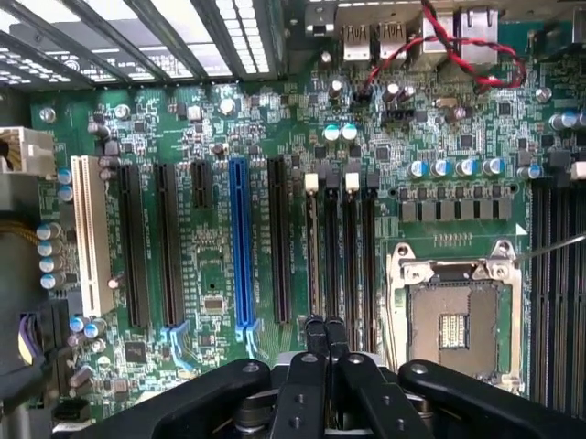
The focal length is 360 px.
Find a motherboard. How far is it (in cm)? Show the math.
Location: (224, 212)
Endpoints: (46, 241), (534, 214)
Apparent size = √((534 - 46)² + (241 - 214)²) = 489 px
Physical size ≈ 27.0 cm
Distance from the camera = focal length · physical size / apparent size = 360 · 27.0 / 489 = 19.9 cm
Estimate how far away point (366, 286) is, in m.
0.20
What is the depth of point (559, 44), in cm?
17.5
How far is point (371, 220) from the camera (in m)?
0.19
